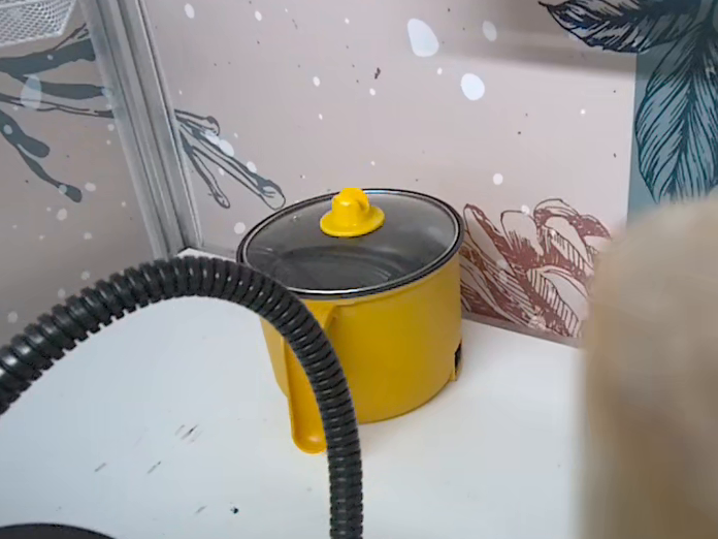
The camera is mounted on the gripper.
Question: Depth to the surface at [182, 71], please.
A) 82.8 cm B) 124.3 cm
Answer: A

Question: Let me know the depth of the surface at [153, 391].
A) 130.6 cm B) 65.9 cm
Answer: B

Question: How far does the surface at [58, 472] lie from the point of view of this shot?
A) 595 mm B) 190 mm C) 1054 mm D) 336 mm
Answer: A

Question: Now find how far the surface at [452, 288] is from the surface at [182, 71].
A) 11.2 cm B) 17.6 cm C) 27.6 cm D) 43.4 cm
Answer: D

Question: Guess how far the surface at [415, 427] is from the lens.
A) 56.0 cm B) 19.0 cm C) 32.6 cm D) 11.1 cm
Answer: A

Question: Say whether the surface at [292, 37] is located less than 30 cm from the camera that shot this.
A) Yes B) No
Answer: B

